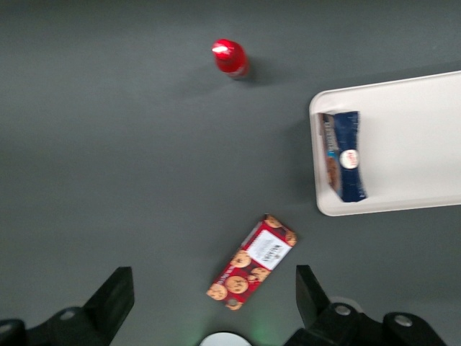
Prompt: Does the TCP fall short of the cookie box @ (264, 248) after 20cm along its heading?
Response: Yep.

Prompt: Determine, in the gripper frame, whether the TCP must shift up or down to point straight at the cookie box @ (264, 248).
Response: Down.

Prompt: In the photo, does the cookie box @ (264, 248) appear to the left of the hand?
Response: Nope.

